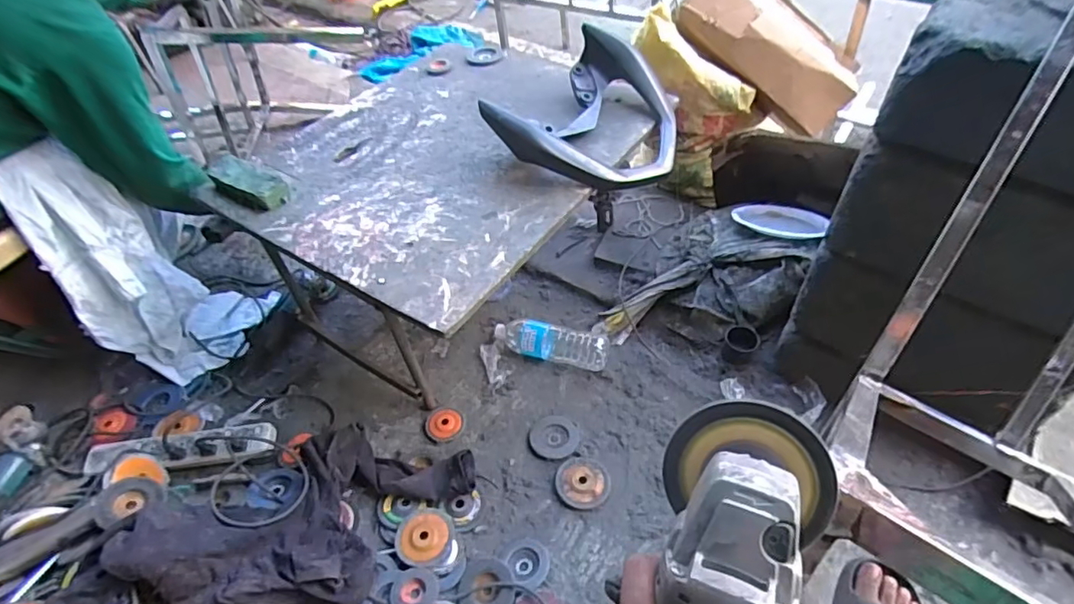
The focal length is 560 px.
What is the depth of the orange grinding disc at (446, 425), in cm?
111.5
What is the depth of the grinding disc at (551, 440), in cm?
109.9
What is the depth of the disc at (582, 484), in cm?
101.9
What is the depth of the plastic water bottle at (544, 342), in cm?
122.0
